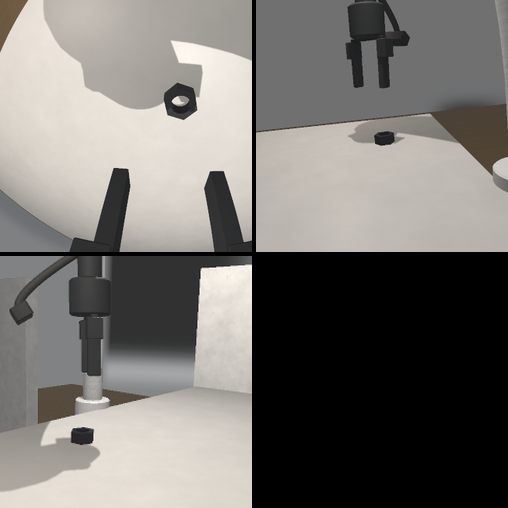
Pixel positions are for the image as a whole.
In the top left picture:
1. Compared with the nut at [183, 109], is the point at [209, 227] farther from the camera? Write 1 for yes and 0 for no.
1
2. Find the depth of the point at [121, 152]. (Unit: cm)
Approximately 30.0 cm.
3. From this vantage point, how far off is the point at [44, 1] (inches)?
7.2 in, roughly.
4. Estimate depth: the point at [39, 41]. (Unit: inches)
8.6 in.
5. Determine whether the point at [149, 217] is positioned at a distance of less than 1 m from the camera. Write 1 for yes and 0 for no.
1
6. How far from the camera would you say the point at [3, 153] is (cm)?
The camera is 41.8 cm from the point at [3, 153].
